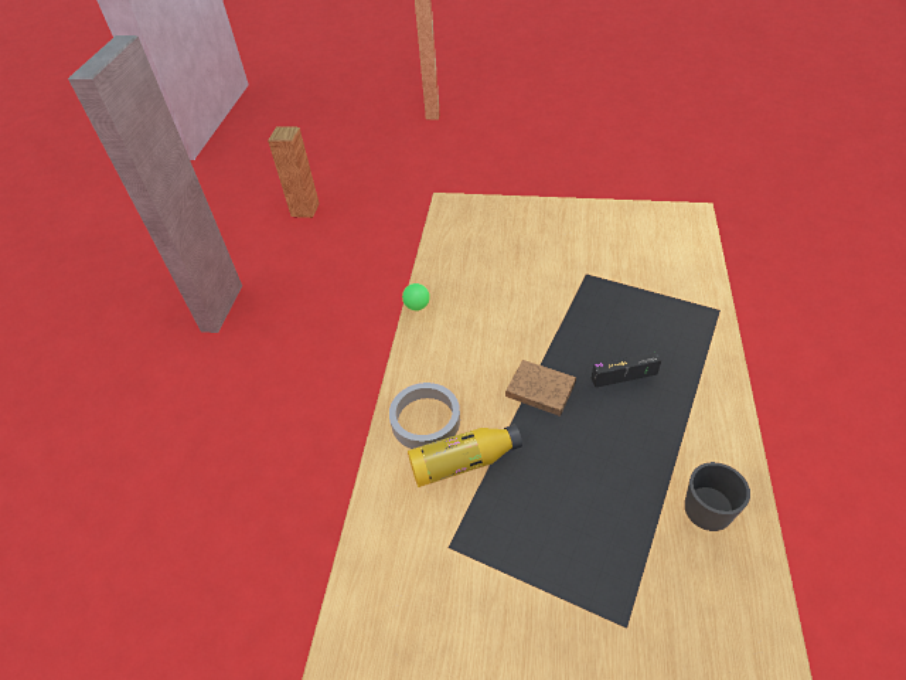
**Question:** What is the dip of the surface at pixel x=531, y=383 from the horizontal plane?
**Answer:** 0°

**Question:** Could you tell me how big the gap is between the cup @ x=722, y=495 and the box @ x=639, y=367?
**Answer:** 0.171 metres

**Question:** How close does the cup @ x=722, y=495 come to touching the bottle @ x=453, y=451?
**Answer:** 0.199 metres

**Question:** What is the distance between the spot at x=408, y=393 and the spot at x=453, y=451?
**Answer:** 0.127 metres

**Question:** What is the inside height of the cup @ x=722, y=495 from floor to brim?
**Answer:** 0.045 metres

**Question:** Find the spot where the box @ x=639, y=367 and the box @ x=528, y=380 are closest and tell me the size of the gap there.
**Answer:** 0.024 metres

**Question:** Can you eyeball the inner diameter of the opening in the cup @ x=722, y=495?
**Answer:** 0.057 metres

